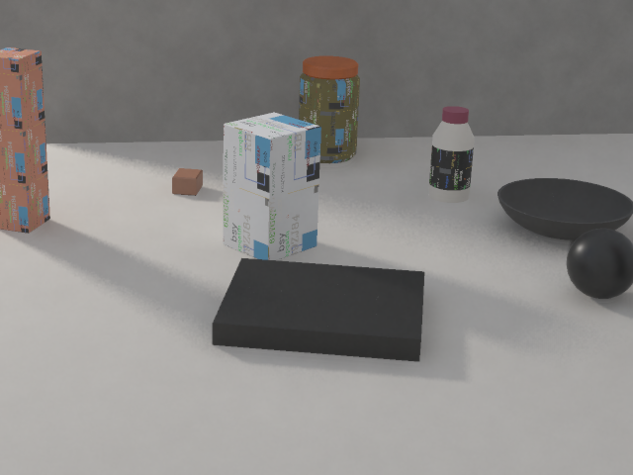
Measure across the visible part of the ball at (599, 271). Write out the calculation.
True size ~ 6.4 cm
Endpoints: (599, 229), (599, 298)
Size in the image = 298 - 229 = 69 px
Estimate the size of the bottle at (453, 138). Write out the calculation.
True size ~ 11.2 cm
Endpoints: (448, 202), (456, 105)
Size in the image = sqrt((456 - 448)**2 + (202 - 105)**2) = 97 px
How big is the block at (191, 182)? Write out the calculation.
True size ~ 3.4 cm
Endpoints: (172, 182), (202, 182)
Size in the image = 202 - 172 = 30 px
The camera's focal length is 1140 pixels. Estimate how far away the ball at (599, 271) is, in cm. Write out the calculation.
Depth = focal length * true size / size in the image = 1140 * 6.4 / 69 = 105.7 cm
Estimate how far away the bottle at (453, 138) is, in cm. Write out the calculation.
Depth = focal length * true size / size in the image = 1140 * 11.2 / 97 = 131.6 cm
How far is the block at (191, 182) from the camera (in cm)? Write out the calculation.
Depth = focal length * true size / size in the image = 1140 * 3.4 / 30 = 129.2 cm
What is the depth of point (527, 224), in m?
1.201
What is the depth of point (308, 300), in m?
1.002
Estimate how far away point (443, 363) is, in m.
0.946
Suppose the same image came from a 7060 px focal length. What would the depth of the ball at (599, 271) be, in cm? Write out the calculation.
Depth = focal length * true size / size in the image = 7060 * 6.4 / 69 = 654.8 cm
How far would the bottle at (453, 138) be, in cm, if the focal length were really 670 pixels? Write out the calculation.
Depth = focal length * true size / size in the image = 670 * 11.2 / 97 = 77.4 cm
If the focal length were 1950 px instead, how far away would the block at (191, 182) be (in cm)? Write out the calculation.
Depth = focal length * true size / size in the image = 1950 * 3.4 / 30 = 221.0 cm
